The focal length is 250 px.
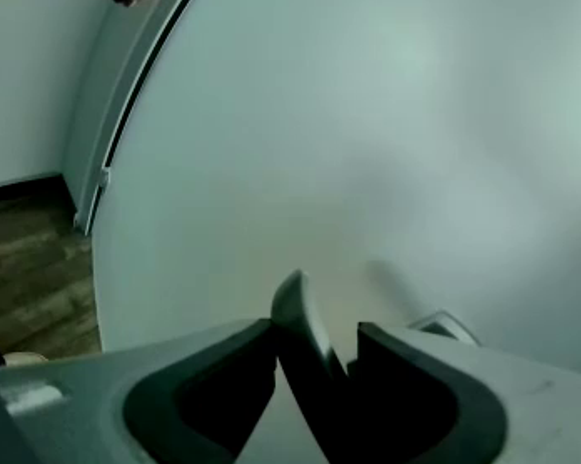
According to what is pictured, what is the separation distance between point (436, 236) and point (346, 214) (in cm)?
14.6

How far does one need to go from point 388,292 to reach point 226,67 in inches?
20.02

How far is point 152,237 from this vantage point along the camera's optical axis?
2.215 ft

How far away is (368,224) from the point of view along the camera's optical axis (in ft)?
1.284

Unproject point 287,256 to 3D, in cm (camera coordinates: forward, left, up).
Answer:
(48.3, 0.5, -4.6)

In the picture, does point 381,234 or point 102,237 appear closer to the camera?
point 381,234

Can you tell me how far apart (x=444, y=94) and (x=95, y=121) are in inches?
34.48

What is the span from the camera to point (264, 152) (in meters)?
0.434

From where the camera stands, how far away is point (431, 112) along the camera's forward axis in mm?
291

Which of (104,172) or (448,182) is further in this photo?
(104,172)

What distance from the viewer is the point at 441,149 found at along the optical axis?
302 millimetres

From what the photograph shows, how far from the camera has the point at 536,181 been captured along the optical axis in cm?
25.1

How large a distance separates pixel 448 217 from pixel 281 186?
0.279 meters

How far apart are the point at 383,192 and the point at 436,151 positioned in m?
0.101

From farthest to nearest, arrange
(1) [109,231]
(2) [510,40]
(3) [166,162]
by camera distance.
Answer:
(1) [109,231], (3) [166,162], (2) [510,40]

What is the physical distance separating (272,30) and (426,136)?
12.25 inches

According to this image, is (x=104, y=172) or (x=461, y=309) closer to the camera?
(x=461, y=309)

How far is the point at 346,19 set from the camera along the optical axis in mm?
292

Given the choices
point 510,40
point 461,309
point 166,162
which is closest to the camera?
point 510,40

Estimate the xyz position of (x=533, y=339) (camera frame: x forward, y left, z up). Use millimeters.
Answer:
(319, -414, -208)

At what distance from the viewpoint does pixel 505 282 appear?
0.317m

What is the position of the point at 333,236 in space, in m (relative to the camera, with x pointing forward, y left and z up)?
(0.427, -0.072, -0.008)

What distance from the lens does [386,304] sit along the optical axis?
42.4cm
